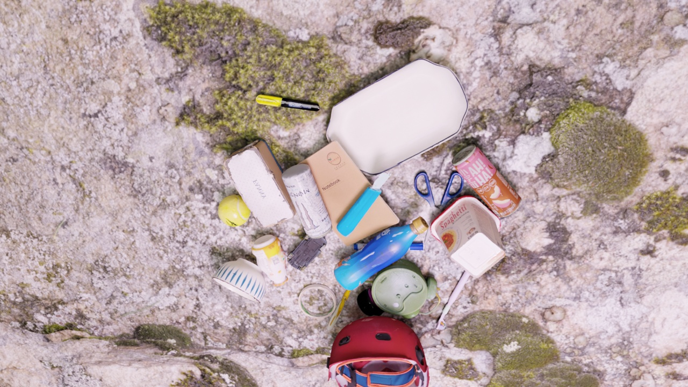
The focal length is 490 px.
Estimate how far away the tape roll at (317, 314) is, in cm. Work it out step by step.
Edge pixels: (298, 300), (336, 300)
True span ≈ 8.8 cm
Apparent span = 336 - 298 = 38 px
Distance from the camera = focal length · true span / apparent span = 490 · 8.8 / 38 = 113.5 cm
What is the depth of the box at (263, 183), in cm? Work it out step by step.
Edge pixels: (242, 148), (280, 222)
True span ≈ 16.9 cm
Apparent span = √((280 - 242)² + (222 - 148)²) = 83 px
Distance from the camera = focal length · true span / apparent span = 490 · 16.9 / 83 = 99.8 cm
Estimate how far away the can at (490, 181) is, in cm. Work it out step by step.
Edge pixels: (460, 150), (513, 212)
True span ≈ 15.6 cm
Apparent span = √((513 - 460)² + (212 - 150)²) = 82 px
Distance from the camera = focal length · true span / apparent span = 490 · 15.6 / 82 = 93.2 cm
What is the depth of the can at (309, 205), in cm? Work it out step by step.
Edge pixels: (292, 166), (322, 237)
True span ≈ 15.4 cm
Apparent span = √((322 - 292)² + (237 - 166)²) = 77 px
Distance from the camera = focal length · true span / apparent span = 490 · 15.4 / 77 = 98.0 cm
